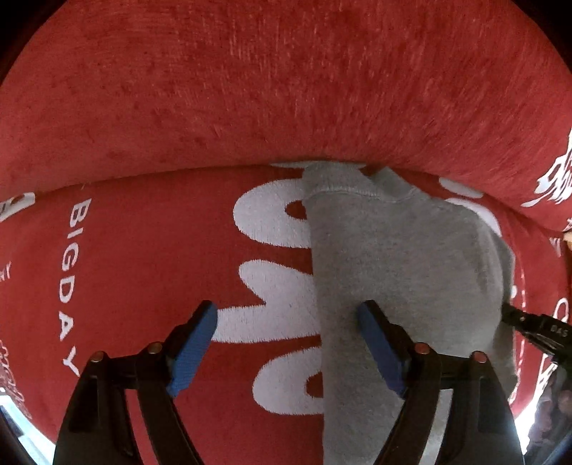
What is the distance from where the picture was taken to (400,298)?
0.444 ft

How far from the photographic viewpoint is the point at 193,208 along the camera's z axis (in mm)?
183

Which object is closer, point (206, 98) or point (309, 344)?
point (206, 98)

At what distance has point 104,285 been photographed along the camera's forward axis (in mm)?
156

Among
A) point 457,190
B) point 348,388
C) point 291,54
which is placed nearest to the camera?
point 291,54

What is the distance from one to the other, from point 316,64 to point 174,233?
0.548ft

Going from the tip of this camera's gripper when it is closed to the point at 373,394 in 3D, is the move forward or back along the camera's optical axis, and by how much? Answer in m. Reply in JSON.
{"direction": "back", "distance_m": 0.028}

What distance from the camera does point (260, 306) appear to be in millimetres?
161

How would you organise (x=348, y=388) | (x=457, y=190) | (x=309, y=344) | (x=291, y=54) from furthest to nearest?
(x=457, y=190), (x=309, y=344), (x=348, y=388), (x=291, y=54)

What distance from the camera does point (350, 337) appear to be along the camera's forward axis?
122 millimetres

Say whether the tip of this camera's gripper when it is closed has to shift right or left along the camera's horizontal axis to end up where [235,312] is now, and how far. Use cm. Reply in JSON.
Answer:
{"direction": "left", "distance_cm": 3.9}

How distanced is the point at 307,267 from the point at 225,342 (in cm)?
8.8

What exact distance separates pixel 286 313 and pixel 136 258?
5.62 inches

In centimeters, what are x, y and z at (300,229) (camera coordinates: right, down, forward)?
(1.2, -1.1, 18.3)

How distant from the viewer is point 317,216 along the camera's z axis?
0.163 metres

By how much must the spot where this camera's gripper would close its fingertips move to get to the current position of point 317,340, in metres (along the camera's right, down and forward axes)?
(0.024, 0.039, 0.024)

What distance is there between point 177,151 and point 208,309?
0.121 m

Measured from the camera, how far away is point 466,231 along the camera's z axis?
0.538 ft

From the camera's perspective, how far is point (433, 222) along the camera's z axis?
16.6 centimetres

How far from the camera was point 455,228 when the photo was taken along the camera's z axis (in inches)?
6.48

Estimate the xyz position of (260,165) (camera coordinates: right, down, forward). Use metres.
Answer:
(-0.024, -0.073, 0.198)

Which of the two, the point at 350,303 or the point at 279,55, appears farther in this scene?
the point at 350,303

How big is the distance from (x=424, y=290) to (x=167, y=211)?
229 mm

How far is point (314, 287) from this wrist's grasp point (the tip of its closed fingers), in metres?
0.043

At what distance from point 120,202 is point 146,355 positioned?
189mm

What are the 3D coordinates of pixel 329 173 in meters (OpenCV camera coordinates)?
(0.035, -0.056, 0.170)
